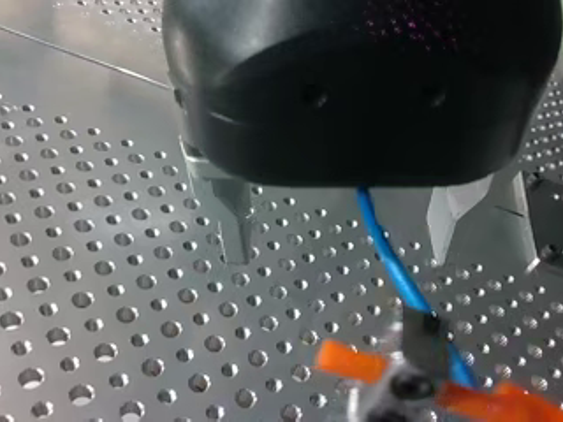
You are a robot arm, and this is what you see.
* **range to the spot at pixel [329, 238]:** 12 inches
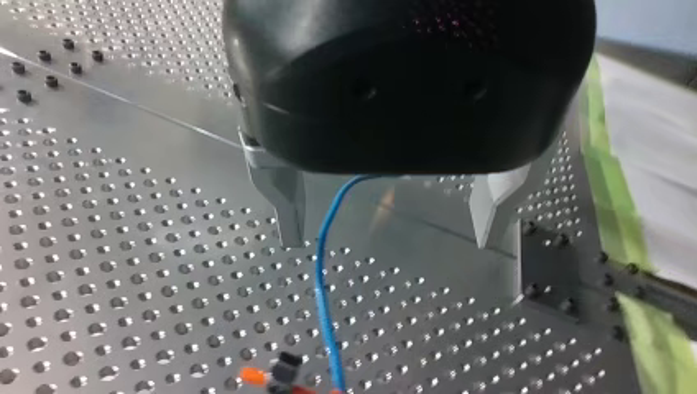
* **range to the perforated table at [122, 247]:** 13 inches
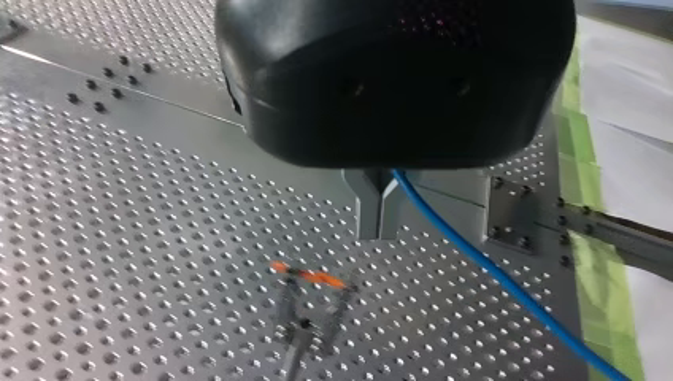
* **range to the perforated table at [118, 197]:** 17 inches
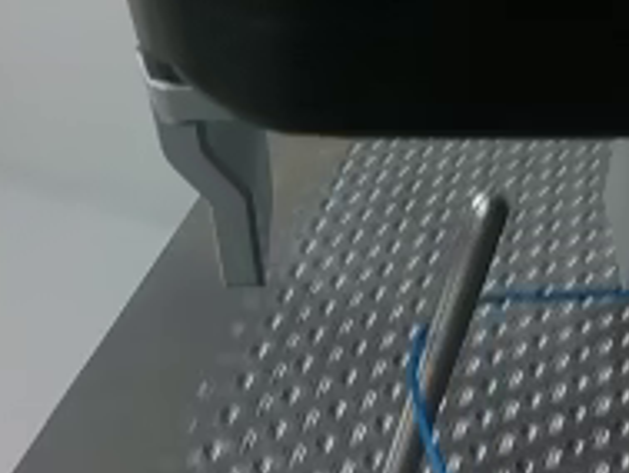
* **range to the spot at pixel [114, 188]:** 61 inches
